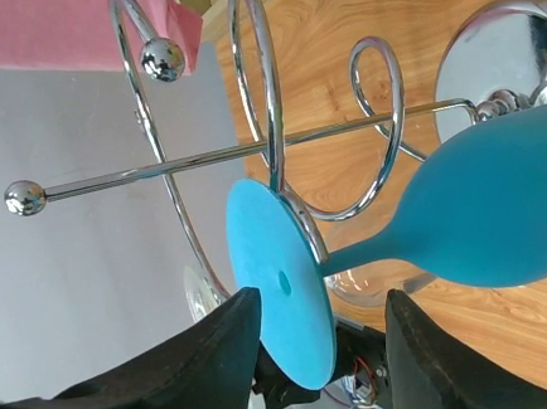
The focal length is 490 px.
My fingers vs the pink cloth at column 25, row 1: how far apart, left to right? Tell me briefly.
Estimate: 9 in to the left.
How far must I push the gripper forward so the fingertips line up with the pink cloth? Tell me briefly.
Something like 11 in.
